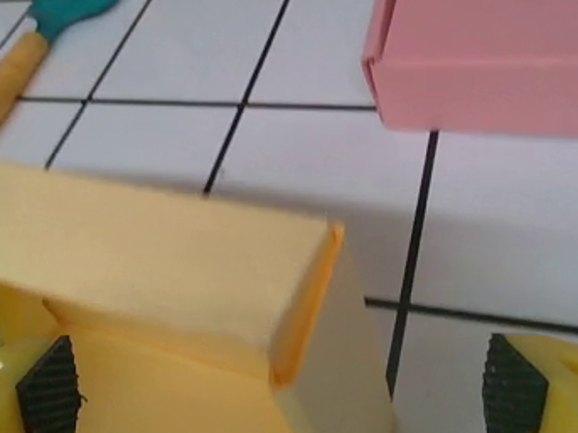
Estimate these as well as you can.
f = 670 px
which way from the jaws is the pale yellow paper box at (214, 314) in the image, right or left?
left

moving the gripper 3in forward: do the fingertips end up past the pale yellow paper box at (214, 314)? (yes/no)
Yes.

